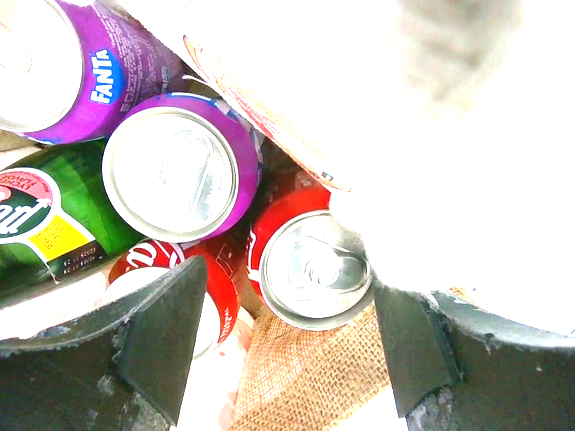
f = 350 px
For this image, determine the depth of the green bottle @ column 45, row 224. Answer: ~6 inches
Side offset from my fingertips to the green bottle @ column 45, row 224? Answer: Left: 4 inches
